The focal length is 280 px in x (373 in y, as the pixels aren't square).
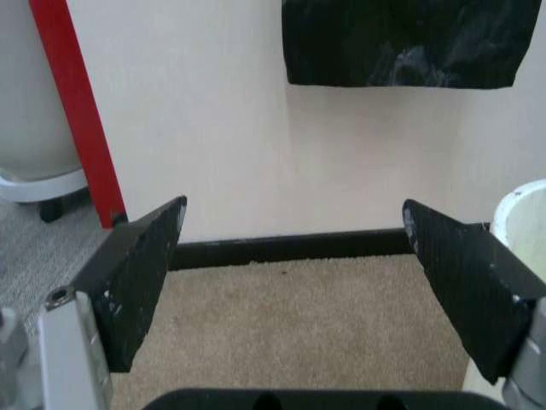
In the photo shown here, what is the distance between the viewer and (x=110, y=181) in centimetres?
71.9

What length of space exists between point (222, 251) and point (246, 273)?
0.218ft

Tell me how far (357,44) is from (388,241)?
13.90 inches

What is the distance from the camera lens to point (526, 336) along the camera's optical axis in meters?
0.071

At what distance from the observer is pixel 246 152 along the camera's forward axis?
54.5 centimetres

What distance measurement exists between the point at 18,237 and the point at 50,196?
0.121 m

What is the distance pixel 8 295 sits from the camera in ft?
2.041

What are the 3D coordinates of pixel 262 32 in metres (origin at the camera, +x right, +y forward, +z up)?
(-0.019, 0.462, 0.217)

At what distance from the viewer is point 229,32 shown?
1.515ft

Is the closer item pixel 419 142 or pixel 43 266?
pixel 419 142

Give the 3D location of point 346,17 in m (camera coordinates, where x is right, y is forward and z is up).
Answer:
(0.104, 0.392, 0.200)

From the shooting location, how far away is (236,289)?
0.593 m

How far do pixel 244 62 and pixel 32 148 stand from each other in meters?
0.653

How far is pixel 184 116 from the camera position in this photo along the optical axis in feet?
1.693

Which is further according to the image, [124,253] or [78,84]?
[78,84]

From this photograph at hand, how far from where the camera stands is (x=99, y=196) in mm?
738

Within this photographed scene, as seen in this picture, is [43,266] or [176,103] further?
[43,266]

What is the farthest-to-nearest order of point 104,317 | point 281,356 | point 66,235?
point 66,235
point 281,356
point 104,317

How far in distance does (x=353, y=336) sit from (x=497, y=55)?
387 millimetres

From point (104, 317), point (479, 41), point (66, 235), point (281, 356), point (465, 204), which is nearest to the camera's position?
point (104, 317)

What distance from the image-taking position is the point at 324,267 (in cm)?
62.1

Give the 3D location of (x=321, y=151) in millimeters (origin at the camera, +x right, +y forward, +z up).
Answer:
(94, 546, 80)

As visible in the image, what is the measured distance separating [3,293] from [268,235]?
0.617 metres
